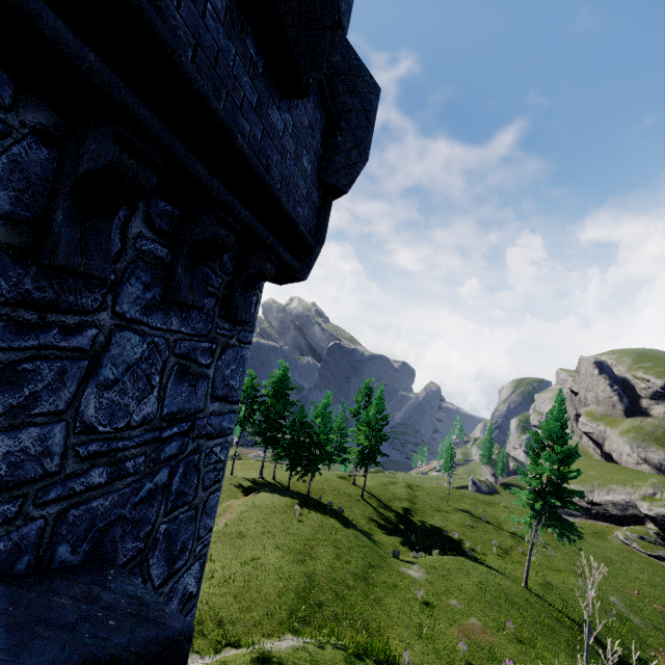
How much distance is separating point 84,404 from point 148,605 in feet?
4.73

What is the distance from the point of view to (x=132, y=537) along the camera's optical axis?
9.66ft

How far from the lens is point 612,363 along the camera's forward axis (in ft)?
241

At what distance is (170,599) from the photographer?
3711 mm

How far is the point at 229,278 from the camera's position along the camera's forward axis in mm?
3738

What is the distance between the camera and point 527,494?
2600 cm

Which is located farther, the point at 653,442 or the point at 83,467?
the point at 653,442

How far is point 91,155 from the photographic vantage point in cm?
180

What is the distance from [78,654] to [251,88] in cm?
374

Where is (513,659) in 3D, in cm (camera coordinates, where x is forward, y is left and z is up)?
(1736, -947, -1706)

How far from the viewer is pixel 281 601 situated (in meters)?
17.5

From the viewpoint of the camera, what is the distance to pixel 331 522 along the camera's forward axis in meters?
27.2

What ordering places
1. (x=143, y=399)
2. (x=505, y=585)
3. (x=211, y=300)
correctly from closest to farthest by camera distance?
(x=143, y=399)
(x=211, y=300)
(x=505, y=585)

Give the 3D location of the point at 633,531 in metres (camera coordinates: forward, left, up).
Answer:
(40.38, -36.53, -24.16)

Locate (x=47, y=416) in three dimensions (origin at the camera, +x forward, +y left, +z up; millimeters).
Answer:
(2033, 1744, -511)

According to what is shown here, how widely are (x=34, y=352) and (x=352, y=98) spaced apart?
491 cm

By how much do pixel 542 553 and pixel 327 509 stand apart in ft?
76.4

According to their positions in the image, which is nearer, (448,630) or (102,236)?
(102,236)

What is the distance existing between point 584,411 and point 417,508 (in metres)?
55.5

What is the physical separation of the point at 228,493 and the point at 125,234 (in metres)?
35.8

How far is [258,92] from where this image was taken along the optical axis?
278cm

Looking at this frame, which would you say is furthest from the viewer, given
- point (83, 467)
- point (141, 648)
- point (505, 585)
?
point (505, 585)

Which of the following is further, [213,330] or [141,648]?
[213,330]
